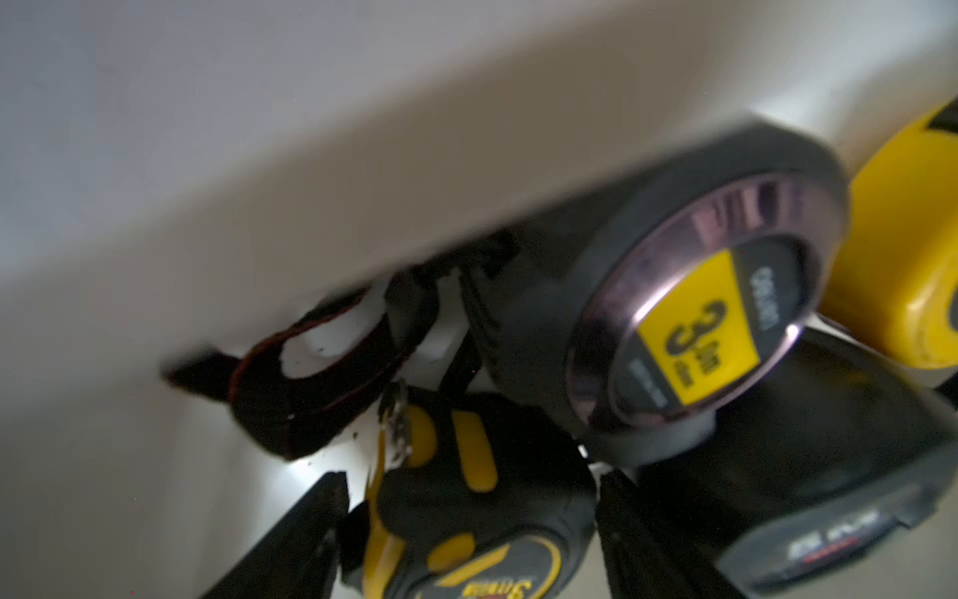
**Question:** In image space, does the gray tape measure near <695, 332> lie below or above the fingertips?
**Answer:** Above.

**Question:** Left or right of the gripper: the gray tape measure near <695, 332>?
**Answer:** Right.

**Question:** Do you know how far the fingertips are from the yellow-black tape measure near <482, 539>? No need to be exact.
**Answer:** 2 centimeters.

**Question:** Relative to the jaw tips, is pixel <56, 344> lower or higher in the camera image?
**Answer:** Higher.

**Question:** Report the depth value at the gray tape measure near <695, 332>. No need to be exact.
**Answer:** 5 centimeters.

